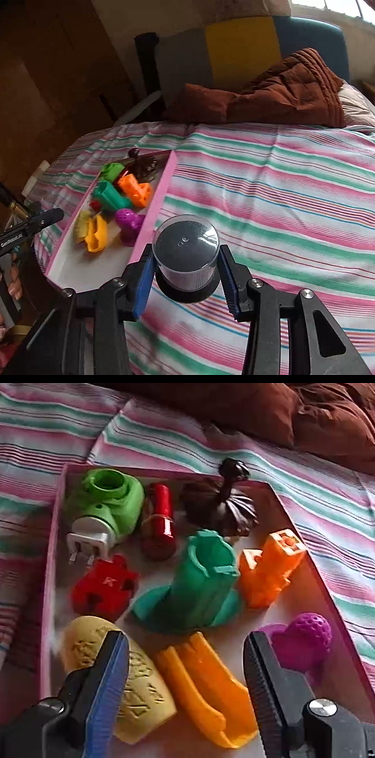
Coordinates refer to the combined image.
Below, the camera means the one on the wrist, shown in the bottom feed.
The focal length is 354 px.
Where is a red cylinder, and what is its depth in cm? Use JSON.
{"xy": [159, 521], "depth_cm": 25.4}
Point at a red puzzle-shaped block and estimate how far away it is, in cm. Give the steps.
Location: (104, 587)
Edge pixels: (86, 572), (126, 609)
Span in pixels = √((126 - 86)² + (609 - 572)²) = 54 px
True span ≈ 3.4 cm
Distance = focal length × true span / span in pixels = 354 × 3.4 / 54 = 22.3 cm
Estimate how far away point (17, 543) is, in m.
0.242
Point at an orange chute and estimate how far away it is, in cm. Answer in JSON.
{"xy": [211, 690], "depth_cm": 17.6}
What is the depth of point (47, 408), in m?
0.383
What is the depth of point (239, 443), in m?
0.419
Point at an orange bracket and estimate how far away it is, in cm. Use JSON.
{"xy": [268, 570], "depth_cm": 22.7}
